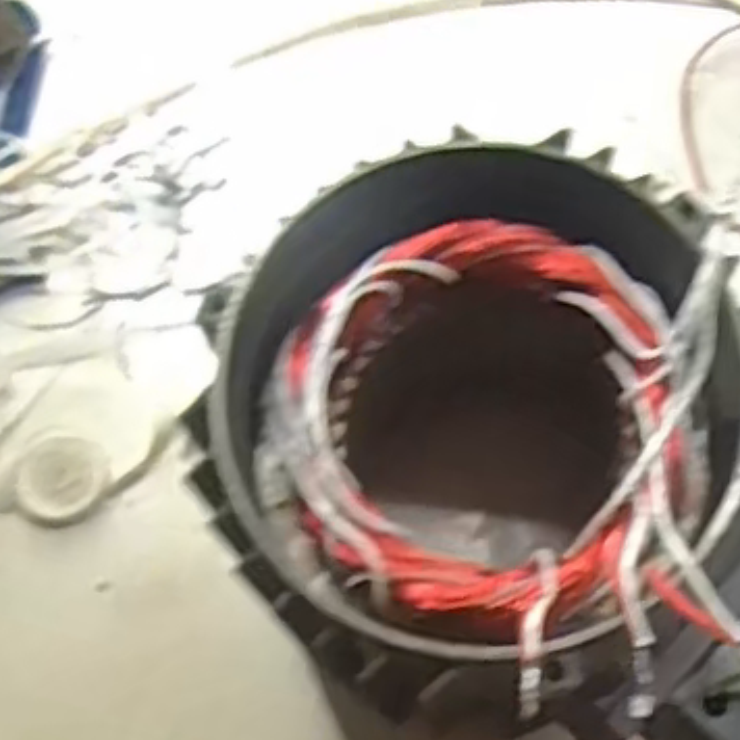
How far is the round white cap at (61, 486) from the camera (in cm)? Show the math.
Edge pixels: (10, 480), (112, 480)
True span ≈ 4.7 cm
Span in pixels = 112 − 10 = 102 px
Focal length ≈ 1200 px
Depth = focal length × true span / span in pixels = 1200 × 4.7 / 102 = 55.3 cm
